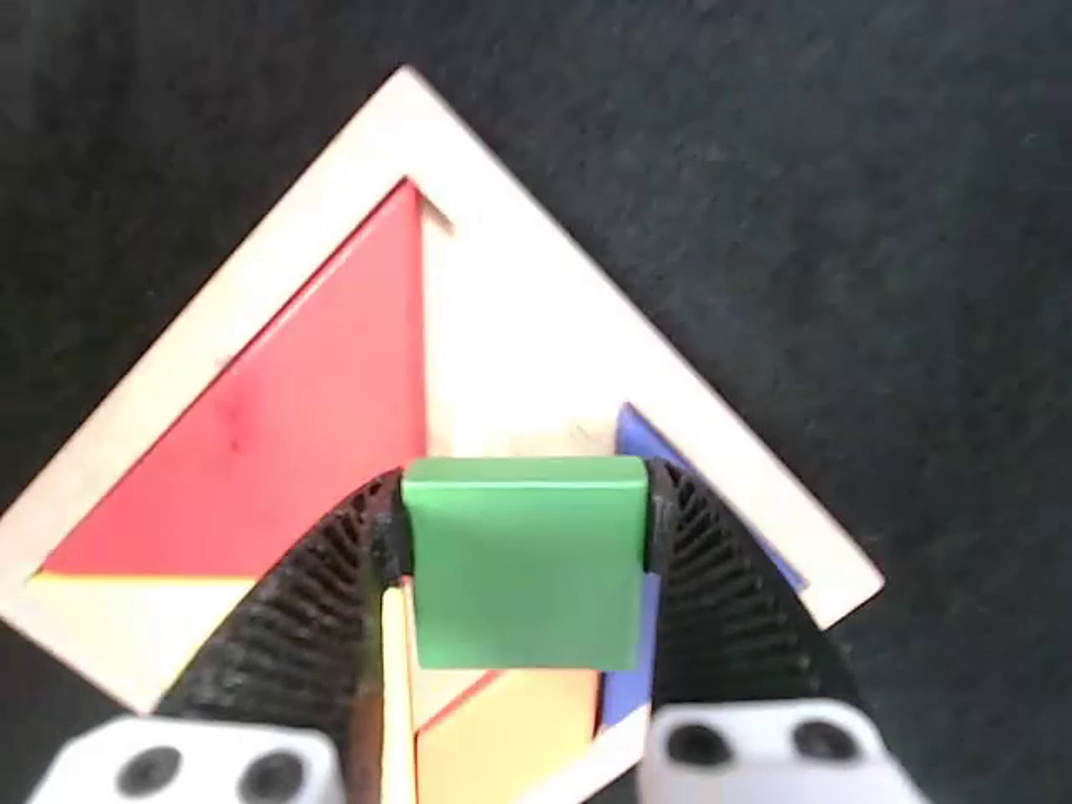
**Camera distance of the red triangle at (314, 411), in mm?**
Approximately 132 mm.

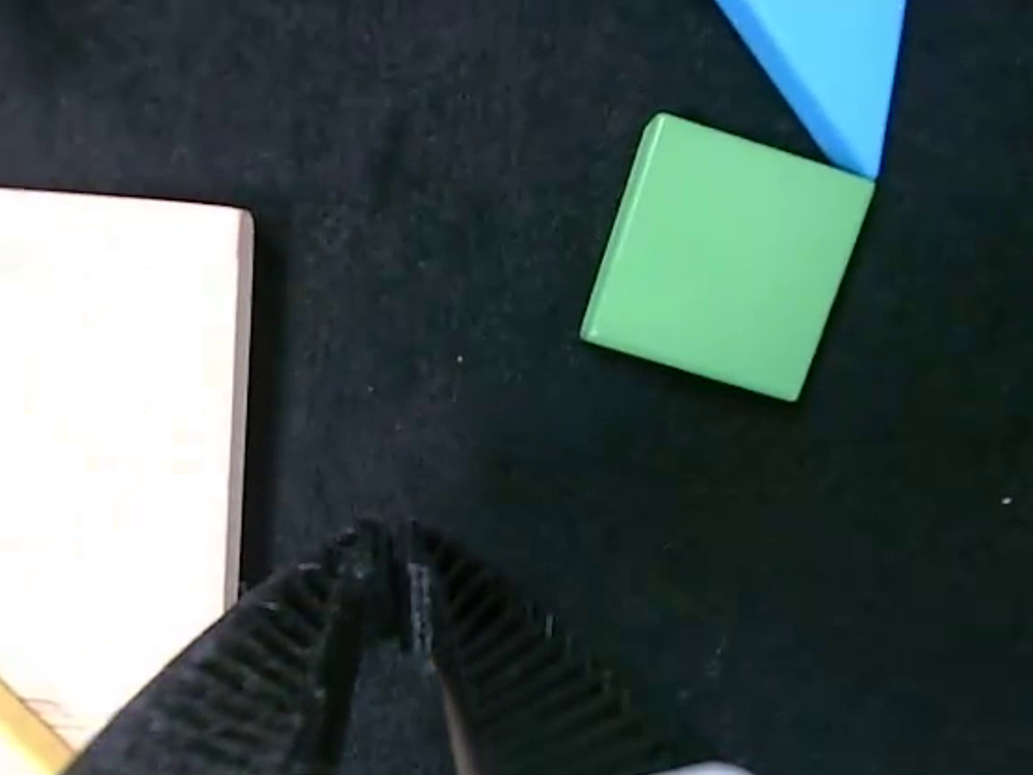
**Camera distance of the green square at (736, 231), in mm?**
Approximately 129 mm.

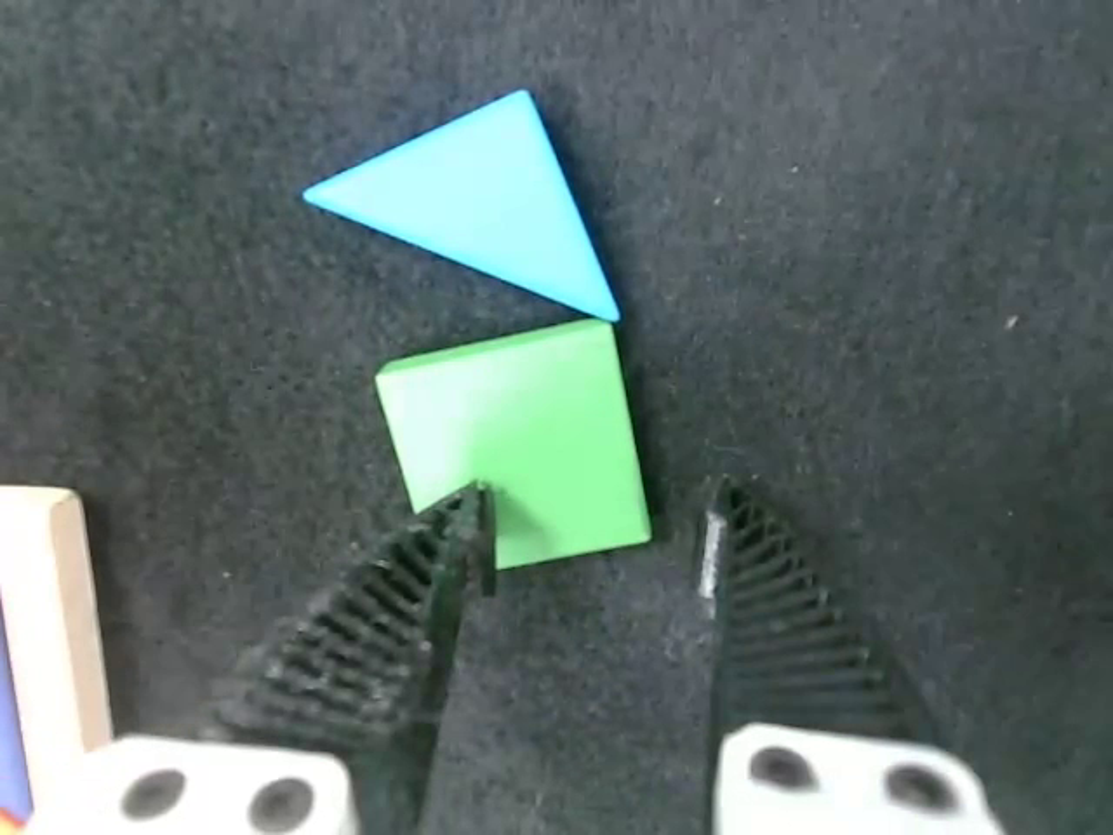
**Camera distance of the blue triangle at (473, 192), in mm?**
Approximately 109 mm.

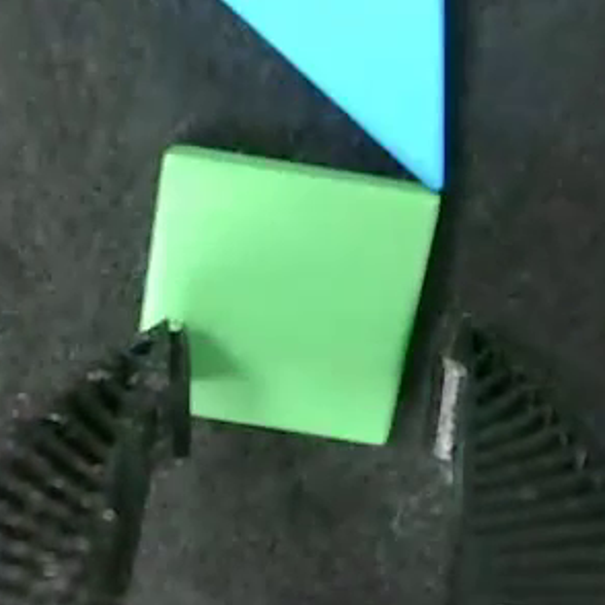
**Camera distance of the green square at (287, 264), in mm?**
Approximately 120 mm.

